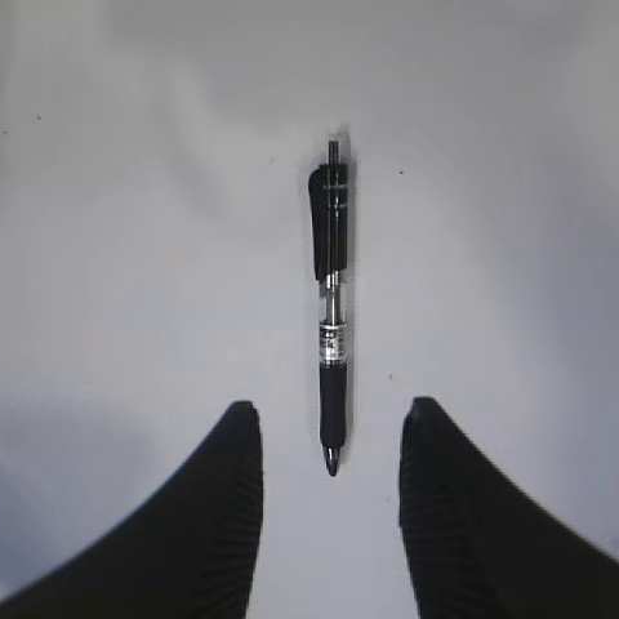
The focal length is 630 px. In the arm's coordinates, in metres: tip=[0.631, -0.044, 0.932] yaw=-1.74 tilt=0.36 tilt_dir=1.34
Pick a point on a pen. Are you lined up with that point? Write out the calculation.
Pen: at (328, 181)
Going straight down, the gripper lands at: (448, 217)
Error right in the picture ≈ -0.047 m
Error up in the picture ≈ 0.011 m
Picture right, in the arm's axes = (cos(yaw), sin(yaw)) = (cos(-1.74), sin(-1.74)) = (-0.168, -0.986)
Picture up, in the arm's axes = (-sin(yaw), cos(yaw)) = (0.986, -0.168)
Move = error right · picture right + error up · picture up = -0.047 · (-0.168, -0.986) + 0.011 · (0.986, -0.168) = (0.019, 0.044) m
Goal = tip + move = (0.631, -0.044) + (0.019, 0.044) = (0.650, 0.000) m
Distance to move = √(0.019² + 0.044²) = 0.048 m
Lined up (within 0.02 m)? 0.048 ≥ 0.02, so no
